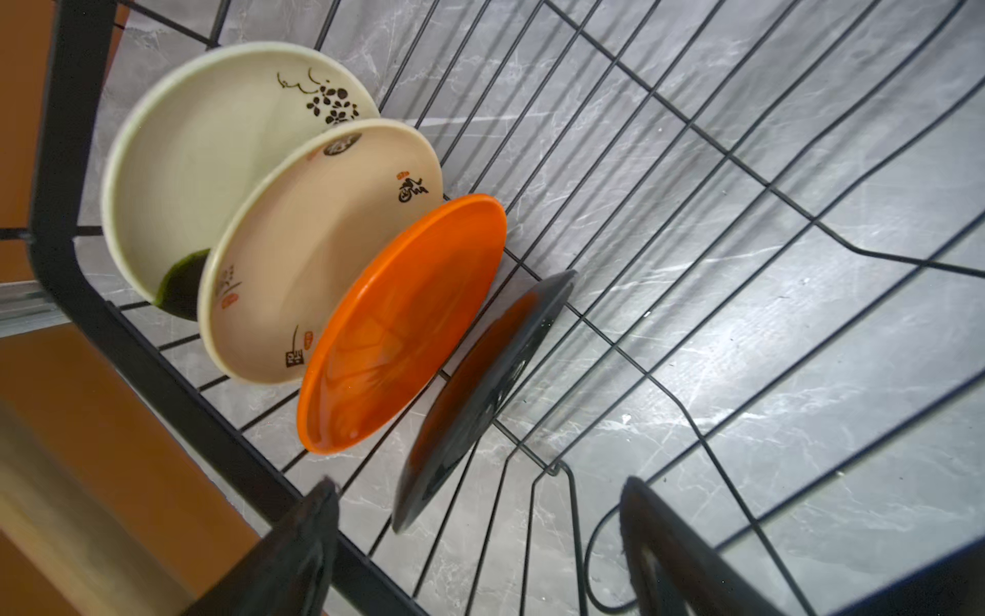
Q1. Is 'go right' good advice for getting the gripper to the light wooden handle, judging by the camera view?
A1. No.

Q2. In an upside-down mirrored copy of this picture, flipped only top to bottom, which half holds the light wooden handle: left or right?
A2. Left.

